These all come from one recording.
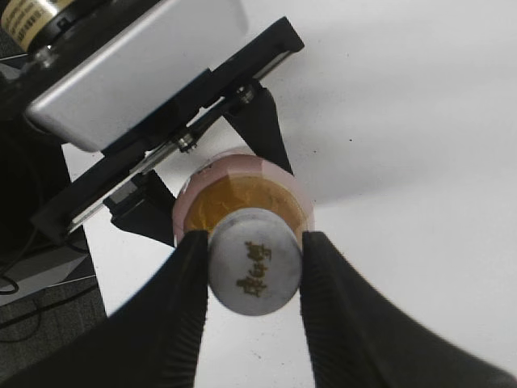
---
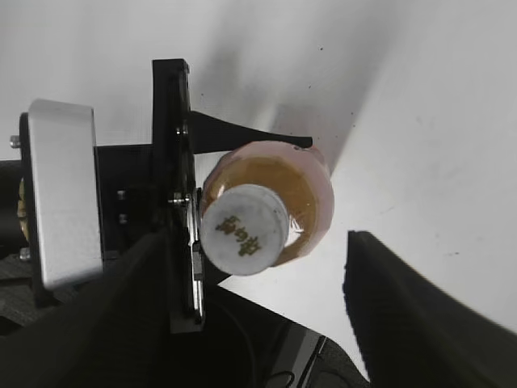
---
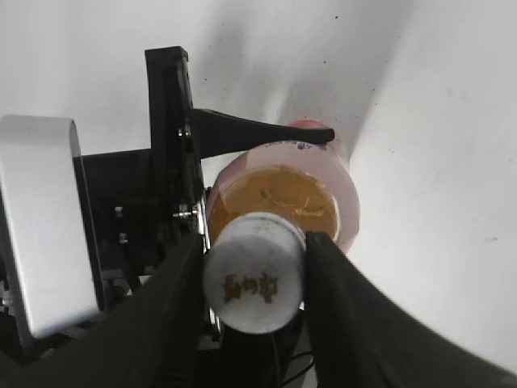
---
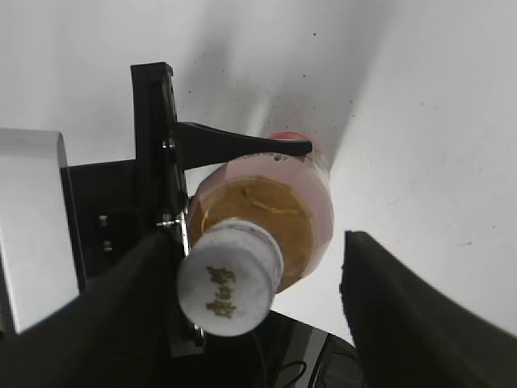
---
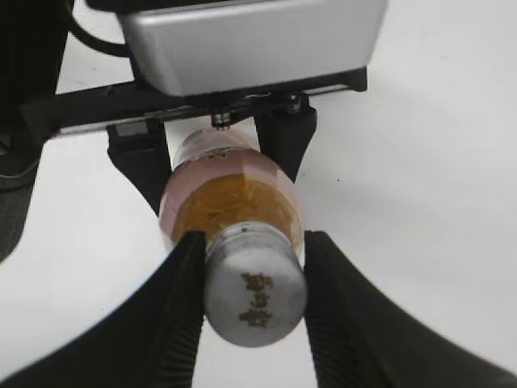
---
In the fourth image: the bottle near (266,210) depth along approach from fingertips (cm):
2.3
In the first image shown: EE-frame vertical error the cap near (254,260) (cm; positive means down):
-0.9
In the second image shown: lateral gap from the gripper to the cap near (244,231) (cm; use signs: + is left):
+0.4
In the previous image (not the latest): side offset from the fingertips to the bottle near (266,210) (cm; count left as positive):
-0.4
